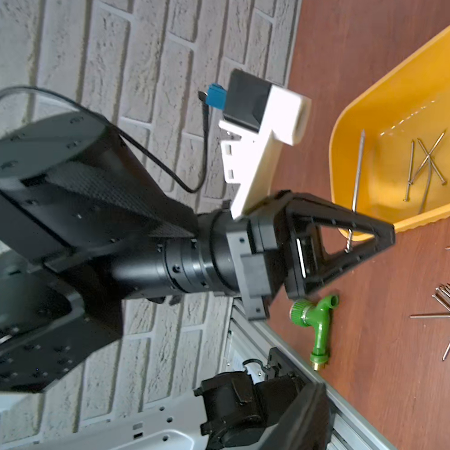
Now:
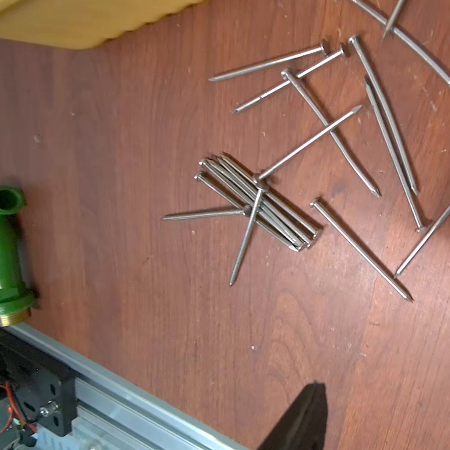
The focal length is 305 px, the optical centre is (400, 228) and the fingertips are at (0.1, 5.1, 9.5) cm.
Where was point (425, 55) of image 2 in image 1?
out of view
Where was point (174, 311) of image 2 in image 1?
[405, 374]
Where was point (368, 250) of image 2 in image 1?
out of view
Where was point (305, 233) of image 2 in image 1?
out of view
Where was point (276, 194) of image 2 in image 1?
out of view
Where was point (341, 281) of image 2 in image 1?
out of view
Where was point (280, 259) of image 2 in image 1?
out of view
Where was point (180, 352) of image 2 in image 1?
[404, 403]
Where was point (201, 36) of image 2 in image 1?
[443, 230]
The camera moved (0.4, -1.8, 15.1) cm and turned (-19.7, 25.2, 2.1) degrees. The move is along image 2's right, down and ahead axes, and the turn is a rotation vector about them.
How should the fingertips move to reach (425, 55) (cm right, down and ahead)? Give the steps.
Same point in image 1: out of view, so can't triangulate
Estimated depth ~ 13.5 cm
Right of the camera ~ 1.1 cm
Down from the camera ~ -7.1 cm
From the fingertips = (right, down, depth) - fingertips = (1.1, -7.1, 13.5) - (0.1, 5.1, 9.5) = (1.0, -12.2, 4.0) cm
Between the fingers? no
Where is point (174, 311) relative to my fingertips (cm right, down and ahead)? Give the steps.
Same point in image 1: (405, 374)
Lens distortion: small
Corrected for the turn = (405, 374) rotated by (19.7, -25.2, -2.1) degrees = (272, 267)
Parallax in x = 272 - 174 = 98 px
Pixels from centre = 272 - 400 = -128 px
Depth = (focal length * move right - pixels from centre * move ahead) / parallax = (305 * 0.4 - (-128) * 15.1) / 98 = (122 - (-1932.8)) / 98 = 2054.8 / 98 = 21.0 cm
Right of the camera ~ -15.6 cm
Down from the camera ~ 5.3 cm
From the fingertips = (right, down, depth) - fingertips = (-15.6, 5.3, 21.0) - (0.1, 5.1, 9.5) = (-15.7, 0.2, 11.5) cm
Between the fingers? no
